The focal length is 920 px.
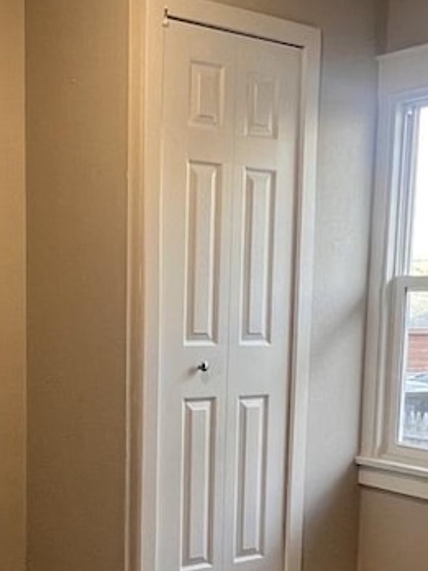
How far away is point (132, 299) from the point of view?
305cm

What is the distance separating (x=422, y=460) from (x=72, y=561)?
55.0 inches

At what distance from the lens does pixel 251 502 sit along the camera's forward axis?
132 inches

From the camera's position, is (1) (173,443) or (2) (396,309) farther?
(2) (396,309)

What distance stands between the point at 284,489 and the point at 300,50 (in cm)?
161

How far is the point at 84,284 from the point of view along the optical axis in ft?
10.7

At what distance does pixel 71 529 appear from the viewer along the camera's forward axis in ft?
10.8

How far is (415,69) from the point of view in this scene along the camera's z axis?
3644 millimetres

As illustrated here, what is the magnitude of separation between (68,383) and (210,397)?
54 cm

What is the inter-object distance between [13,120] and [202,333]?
1131 mm

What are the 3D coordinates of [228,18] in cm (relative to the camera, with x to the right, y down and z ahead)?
(4, -88, 329)

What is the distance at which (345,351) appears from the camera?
145 inches

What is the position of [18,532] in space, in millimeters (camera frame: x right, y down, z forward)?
(-786, 990, 3552)

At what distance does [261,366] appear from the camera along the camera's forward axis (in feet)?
11.2

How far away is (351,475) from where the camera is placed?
3.71m

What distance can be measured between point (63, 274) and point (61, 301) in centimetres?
10

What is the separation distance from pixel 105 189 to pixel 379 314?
124 centimetres

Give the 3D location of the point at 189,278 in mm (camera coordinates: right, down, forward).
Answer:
(-86, -19, 3186)

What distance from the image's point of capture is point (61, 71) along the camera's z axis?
11.1ft
